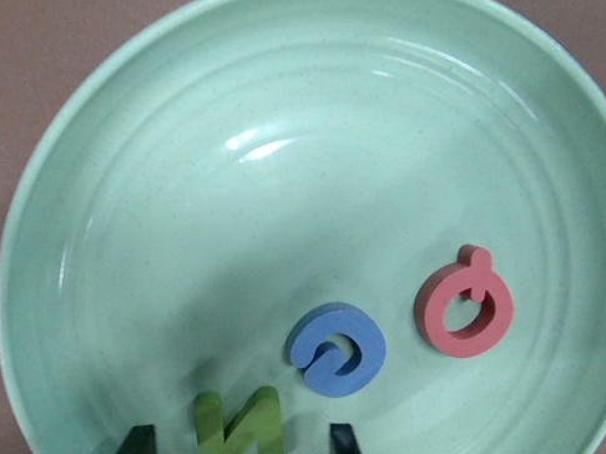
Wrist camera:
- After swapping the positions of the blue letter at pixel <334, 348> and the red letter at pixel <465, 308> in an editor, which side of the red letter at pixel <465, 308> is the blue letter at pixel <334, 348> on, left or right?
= right
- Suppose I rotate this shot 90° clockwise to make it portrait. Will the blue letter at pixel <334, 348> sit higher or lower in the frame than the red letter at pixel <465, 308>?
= higher
